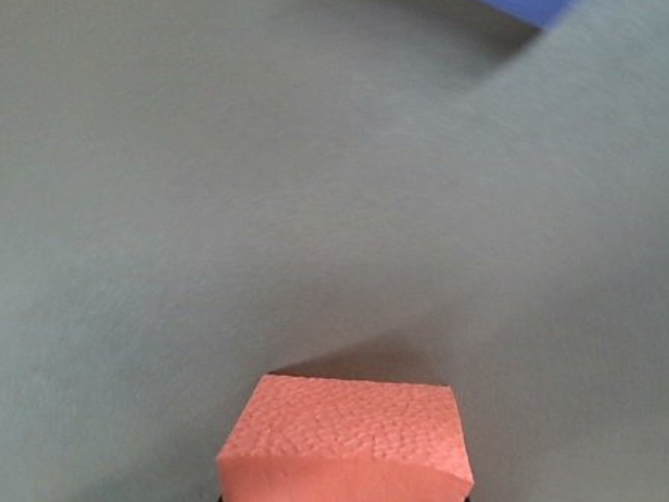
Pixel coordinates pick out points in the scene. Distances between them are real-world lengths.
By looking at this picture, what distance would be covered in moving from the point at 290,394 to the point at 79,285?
0.080 meters

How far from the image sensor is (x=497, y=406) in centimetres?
18.1

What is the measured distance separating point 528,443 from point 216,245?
0.394 feet

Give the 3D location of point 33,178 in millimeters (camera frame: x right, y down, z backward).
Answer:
(-93, -22, -188)

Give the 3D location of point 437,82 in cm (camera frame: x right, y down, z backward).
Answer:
(3.1, -5.0, -17.4)

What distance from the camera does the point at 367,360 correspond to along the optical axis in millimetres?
184

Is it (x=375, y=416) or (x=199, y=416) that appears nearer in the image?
(x=375, y=416)

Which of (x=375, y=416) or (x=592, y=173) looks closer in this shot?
(x=375, y=416)

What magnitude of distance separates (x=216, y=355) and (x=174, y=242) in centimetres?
3.8

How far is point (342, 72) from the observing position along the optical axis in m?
0.176

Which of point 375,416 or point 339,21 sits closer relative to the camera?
point 375,416

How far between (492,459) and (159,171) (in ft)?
0.464

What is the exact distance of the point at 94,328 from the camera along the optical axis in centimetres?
19.0

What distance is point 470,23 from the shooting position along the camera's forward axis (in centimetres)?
17.1

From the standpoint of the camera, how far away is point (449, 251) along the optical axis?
7.03 inches

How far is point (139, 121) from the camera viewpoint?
0.602 feet

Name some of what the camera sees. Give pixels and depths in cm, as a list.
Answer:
- cube [342,492]: 12.3 cm

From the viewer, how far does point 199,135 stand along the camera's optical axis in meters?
0.182
